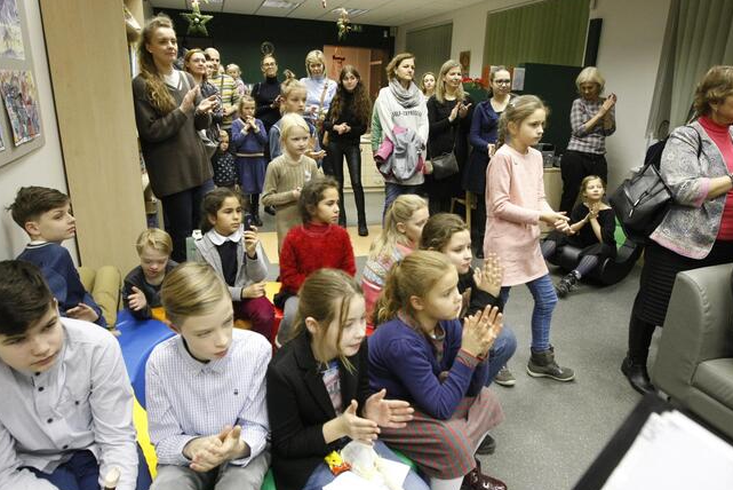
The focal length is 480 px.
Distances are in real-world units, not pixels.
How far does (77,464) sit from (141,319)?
96 cm

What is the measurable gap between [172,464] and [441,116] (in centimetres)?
329

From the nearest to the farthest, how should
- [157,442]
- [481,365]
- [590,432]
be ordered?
[157,442] → [481,365] → [590,432]

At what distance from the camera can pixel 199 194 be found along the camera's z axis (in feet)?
8.65

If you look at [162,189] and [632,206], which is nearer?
[632,206]

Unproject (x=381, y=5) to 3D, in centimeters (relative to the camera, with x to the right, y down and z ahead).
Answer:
(26, -421, 831)

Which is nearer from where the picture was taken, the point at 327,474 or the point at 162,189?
the point at 327,474

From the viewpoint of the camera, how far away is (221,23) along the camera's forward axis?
979 centimetres

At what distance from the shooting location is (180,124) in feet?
7.73

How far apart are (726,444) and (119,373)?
4.04ft

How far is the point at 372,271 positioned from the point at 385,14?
8.47 m

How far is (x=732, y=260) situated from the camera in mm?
2052

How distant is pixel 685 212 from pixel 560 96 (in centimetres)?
304

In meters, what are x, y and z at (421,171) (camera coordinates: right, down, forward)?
(0.42, -0.57, 3.66)

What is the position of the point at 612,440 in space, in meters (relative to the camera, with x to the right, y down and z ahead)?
(0.22, 0.17, 0.42)

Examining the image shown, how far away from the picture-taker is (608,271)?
137 inches

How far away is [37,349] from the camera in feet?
3.34

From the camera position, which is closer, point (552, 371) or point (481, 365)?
point (481, 365)

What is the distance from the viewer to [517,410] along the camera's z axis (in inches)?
84.2

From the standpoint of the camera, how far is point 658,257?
2.09 meters

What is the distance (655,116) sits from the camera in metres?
4.50

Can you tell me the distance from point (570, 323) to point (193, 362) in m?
2.49

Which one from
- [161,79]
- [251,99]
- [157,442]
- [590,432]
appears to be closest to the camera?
[157,442]
